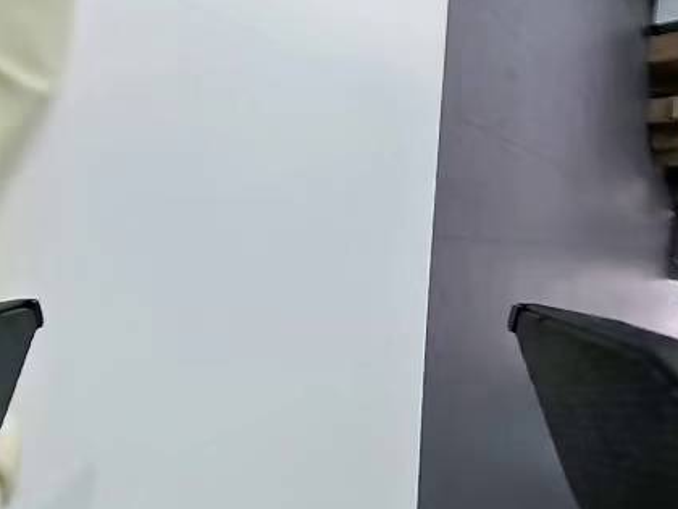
**How far away from the viewer does the surface at <268, 375> sit?**
The camera's distance to the surface at <268, 375> comes out to 28.2 centimeters.

**How far away from the viewer does the surface at <218, 335> sit?**
The camera's distance to the surface at <218, 335> comes out to 25.0 centimeters.

**How far away from the viewer does the surface at <301, 312> sit?**
The camera's distance to the surface at <301, 312> comes out to 30.2 centimeters.

**How far away from the viewer does the surface at <572, 404> sit?**
The camera's distance to the surface at <572, 404> comes out to 8.5 centimeters.

**How far away from the viewer does the surface at <652, 398> sit?**
The camera's distance to the surface at <652, 398> comes out to 6.6 centimeters.

